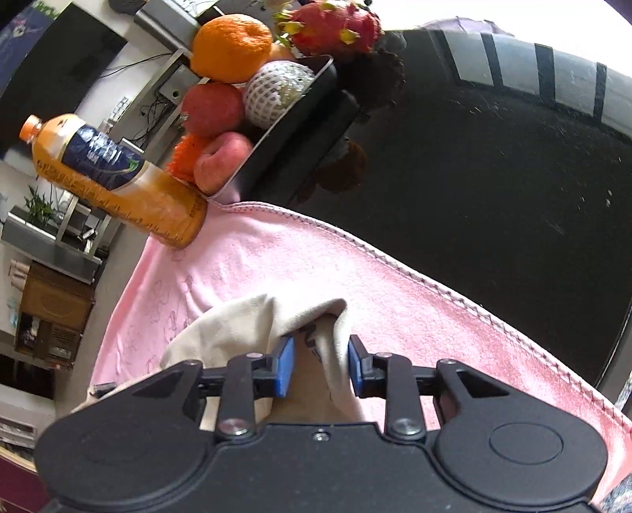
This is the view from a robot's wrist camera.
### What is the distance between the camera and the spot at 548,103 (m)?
Approx. 0.168 meters

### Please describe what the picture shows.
A black two-fingered gripper holds a beige cloth above a pink cloth on a glossy black surface, near a tray of fruit and an orange bottle.

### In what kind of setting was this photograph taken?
An indoor room, apparently a living area

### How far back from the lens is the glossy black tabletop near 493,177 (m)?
Approx. 0.181 meters

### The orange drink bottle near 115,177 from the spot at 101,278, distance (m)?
Approx. 2.099 meters

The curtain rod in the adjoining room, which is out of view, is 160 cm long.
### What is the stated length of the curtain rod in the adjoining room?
160 cm

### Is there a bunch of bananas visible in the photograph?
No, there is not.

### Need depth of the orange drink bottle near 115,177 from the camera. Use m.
Approx. 0.256 meters

